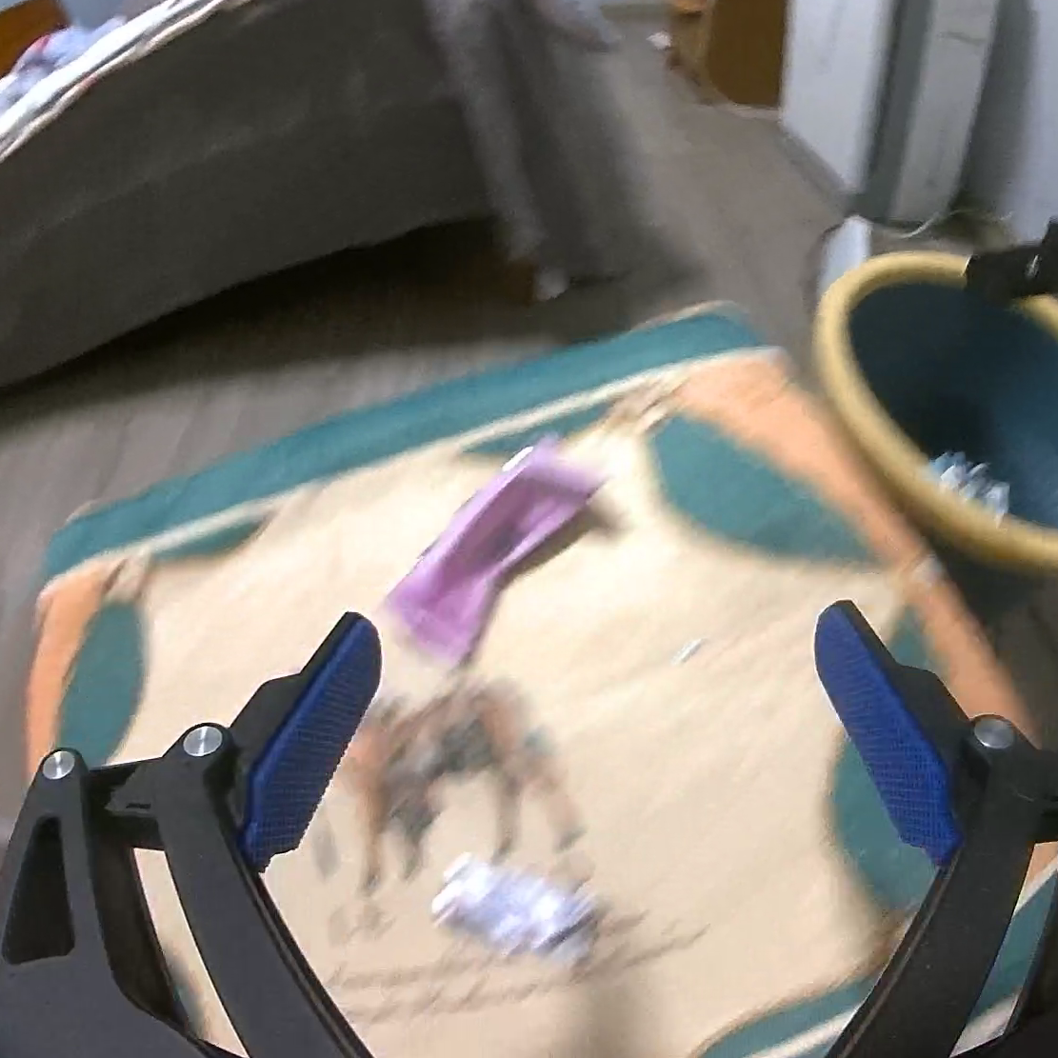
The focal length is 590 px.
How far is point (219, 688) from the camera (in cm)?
23.0
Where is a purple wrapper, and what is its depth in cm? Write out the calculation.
Position in the image: (496, 550)
Edge pixels: (452, 518), (518, 570)
Span in the image = √((518 − 452)² + (570 − 518)²) = 84 px
True span ≈ 3.9 cm
Distance = focal length × true span / span in the image = 590 × 3.9 / 84 = 27.4 cm
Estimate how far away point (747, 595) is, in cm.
25.2
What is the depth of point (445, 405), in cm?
32.3
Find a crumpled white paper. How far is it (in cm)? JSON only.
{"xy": [514, 904], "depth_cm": 17.0}
